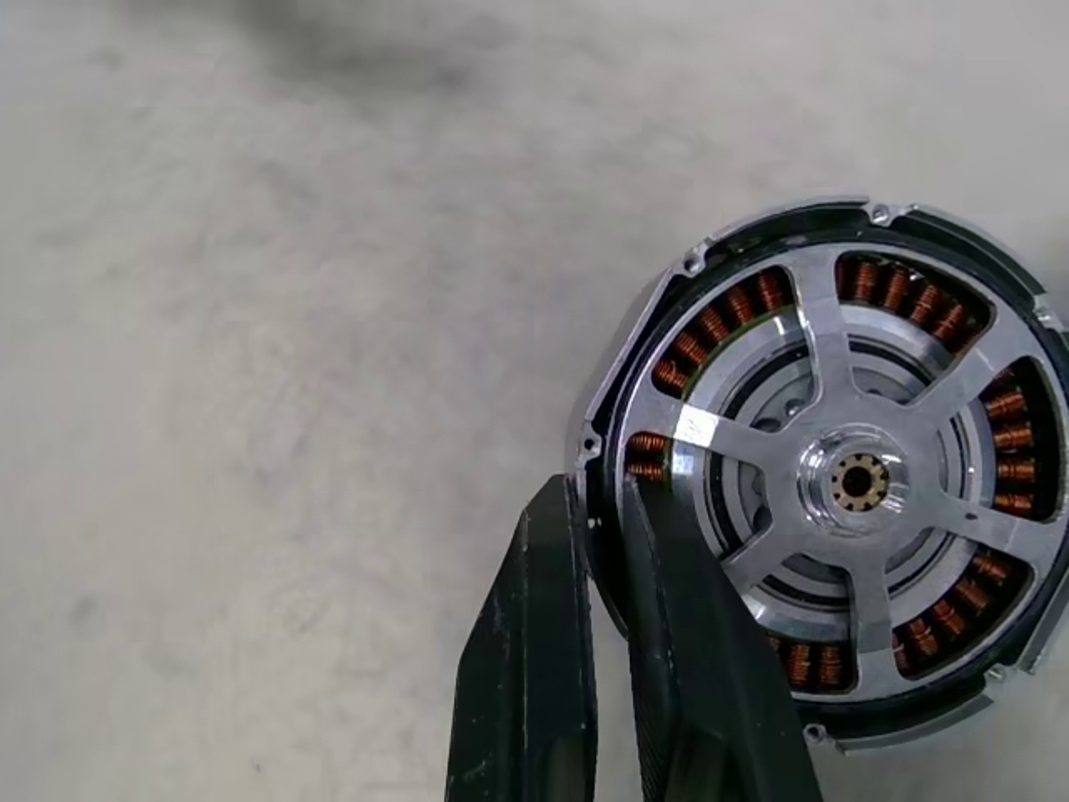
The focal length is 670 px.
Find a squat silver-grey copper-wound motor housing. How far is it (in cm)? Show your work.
Position in the image: (837, 383)
Opposite edges: (820, 201), (820, 739)
Apparent span = 739 − 201 = 538 px
Actual span ≈ 7.7 cm
Distance = focal length × actual span / apparent span = 670 × 7.7 / 538 = 9.6 cm
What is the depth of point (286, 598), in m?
0.143
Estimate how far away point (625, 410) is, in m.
0.097
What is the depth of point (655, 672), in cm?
6.6
